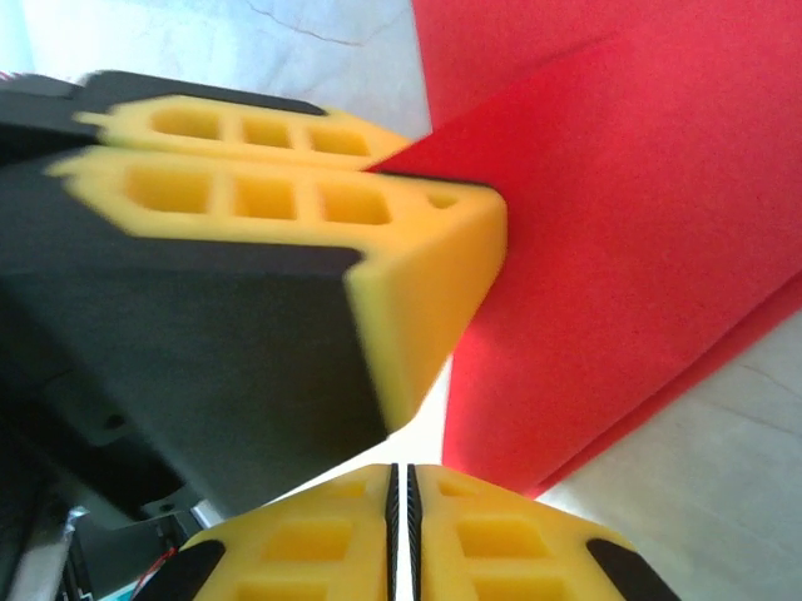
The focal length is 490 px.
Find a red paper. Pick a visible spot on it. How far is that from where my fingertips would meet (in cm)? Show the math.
Where the fingertips would meet: at (402, 487), depth ≈ 9.3 cm
Red paper: at (642, 159), depth ≈ 6.9 cm
Forward = object depth - fingertip depth = 6.9 - 9.3 = -2.4 cm
Right of the fingertips ≈ 3.3 cm
Down from the fingertips ≈ -5.5 cm
Straight-line distance = √(forward² + right² + down²) = √((-2.4)² + 3.3² + (-5.5)²) = 6.8 cm
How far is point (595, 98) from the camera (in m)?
0.072
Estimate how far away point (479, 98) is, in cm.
8.9
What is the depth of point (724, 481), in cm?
7.1
